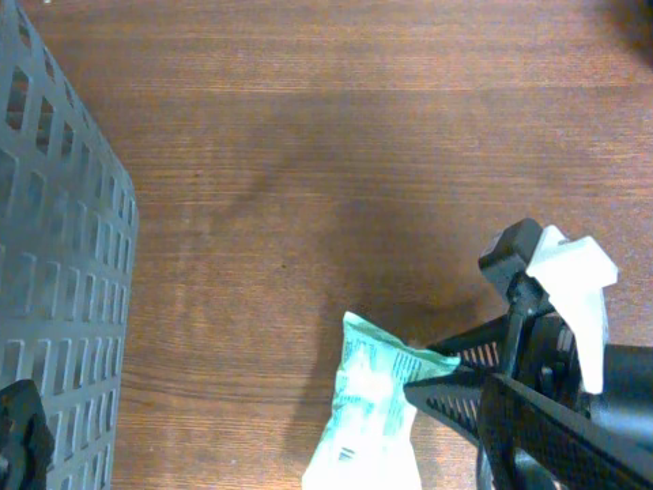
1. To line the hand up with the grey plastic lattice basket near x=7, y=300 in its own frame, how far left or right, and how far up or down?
10.1 centimeters to the left; 2.4 centimeters down
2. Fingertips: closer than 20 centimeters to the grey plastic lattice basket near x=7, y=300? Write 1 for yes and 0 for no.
1
